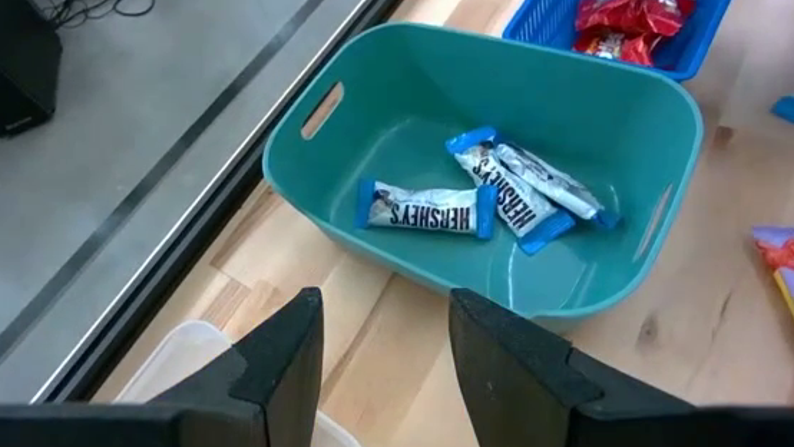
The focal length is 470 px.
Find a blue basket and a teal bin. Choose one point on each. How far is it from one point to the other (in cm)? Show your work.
Blue basket: pixel (539, 26), depth ≈ 33.8 cm
Teal bin: pixel (419, 83), depth ≈ 32.6 cm
Difference across the image ≈ 10.2 cm
Depth difference = 33.8 − 32.6 = 1.2 cm
Distance = √(difference across the image² + depth difference²) = √(10.2² + 1.2²) = 10.3 cm
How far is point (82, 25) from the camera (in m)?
2.294
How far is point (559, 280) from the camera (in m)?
0.268
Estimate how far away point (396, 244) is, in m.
0.306
